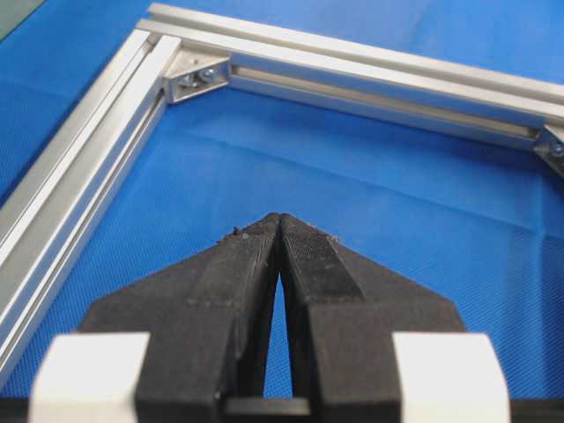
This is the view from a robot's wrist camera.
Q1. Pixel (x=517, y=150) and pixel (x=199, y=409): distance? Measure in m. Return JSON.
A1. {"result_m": 0.292}

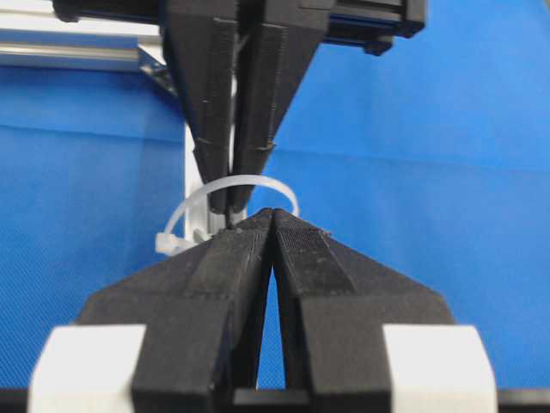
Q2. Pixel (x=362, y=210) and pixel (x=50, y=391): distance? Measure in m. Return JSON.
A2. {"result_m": 0.254}

